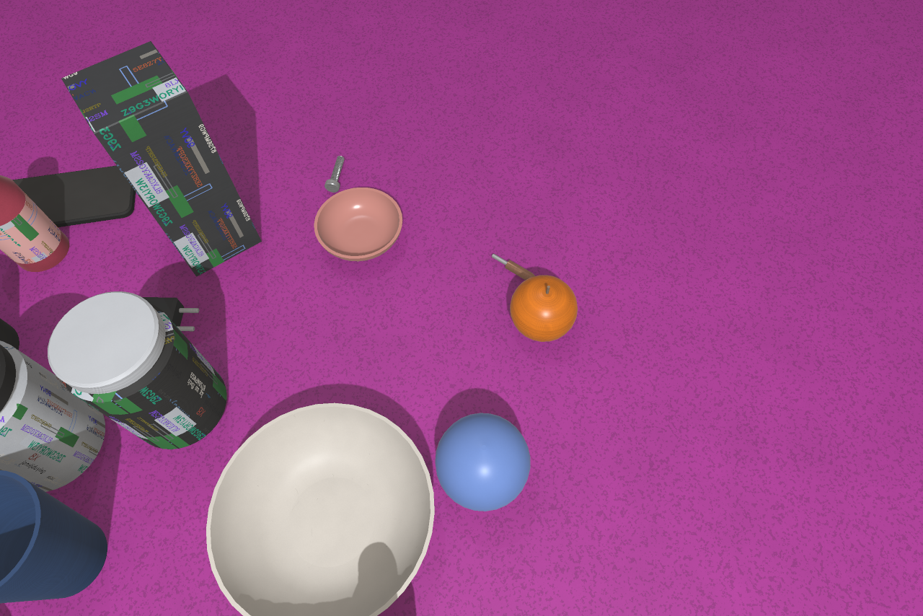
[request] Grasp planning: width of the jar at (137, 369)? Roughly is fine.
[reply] The jar at (137, 369): about 3 inches.
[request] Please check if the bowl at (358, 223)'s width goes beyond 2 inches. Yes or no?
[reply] Yes
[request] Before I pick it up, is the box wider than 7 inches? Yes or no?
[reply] No
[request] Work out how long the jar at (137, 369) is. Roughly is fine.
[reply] About 6 inches.
